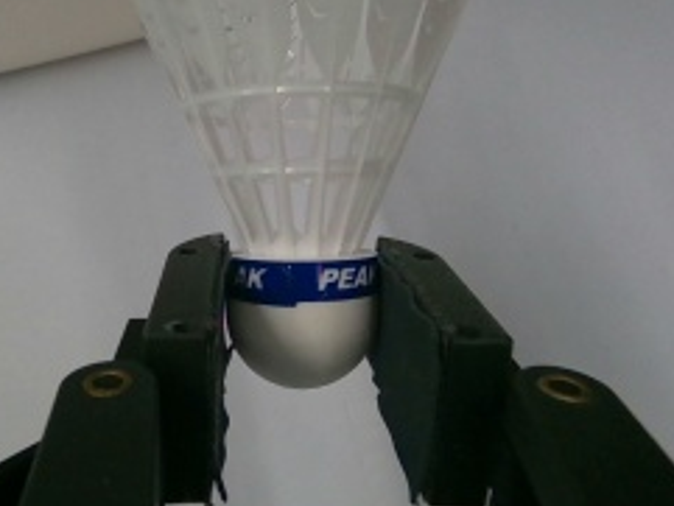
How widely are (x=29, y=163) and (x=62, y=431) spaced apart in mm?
193

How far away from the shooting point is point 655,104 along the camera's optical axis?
0.803ft

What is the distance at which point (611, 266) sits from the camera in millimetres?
222

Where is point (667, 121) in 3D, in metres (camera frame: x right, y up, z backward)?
(0.119, 0.048, -0.242)

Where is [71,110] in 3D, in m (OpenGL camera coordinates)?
(-0.106, 0.057, -0.227)

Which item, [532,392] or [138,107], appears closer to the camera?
[532,392]

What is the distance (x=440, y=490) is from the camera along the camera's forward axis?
0.081m

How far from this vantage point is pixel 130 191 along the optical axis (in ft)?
0.714

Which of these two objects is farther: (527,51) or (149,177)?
(527,51)

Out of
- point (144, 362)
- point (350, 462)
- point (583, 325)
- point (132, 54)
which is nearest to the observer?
point (144, 362)

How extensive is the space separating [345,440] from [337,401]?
0.012 m

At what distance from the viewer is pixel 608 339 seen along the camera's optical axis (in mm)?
213

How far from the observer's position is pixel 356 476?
0.628ft

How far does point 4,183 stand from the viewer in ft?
0.704

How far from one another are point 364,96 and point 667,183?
191mm

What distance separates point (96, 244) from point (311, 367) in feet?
0.475

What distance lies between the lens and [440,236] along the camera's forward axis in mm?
221

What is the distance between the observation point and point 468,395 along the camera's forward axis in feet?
0.253

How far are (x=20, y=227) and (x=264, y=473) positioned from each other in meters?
0.124

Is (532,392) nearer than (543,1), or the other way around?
(532,392)

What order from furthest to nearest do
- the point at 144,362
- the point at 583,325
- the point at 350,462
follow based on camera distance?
the point at 583,325 → the point at 350,462 → the point at 144,362

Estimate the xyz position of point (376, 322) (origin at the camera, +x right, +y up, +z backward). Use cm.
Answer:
(0.6, -1.1, -9.8)
